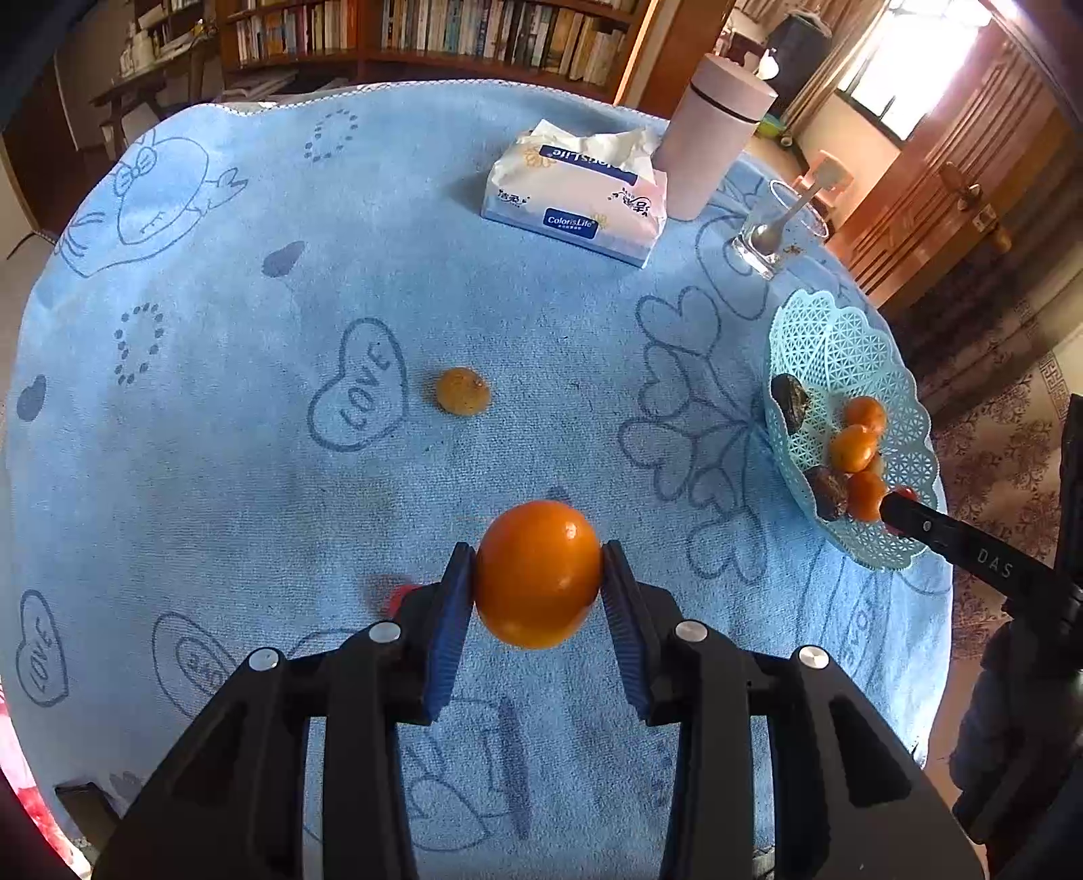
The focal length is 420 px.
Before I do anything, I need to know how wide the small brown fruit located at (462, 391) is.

roughly 2.9 centimetres

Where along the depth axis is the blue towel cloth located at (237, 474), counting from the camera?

It's about 18.2 centimetres away.

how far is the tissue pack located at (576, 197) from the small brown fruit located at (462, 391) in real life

They're about 15.8 centimetres apart.

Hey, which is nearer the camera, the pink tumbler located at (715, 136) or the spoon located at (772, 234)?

Should be the pink tumbler.

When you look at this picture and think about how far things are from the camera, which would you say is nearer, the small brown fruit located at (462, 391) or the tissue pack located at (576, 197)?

The small brown fruit.

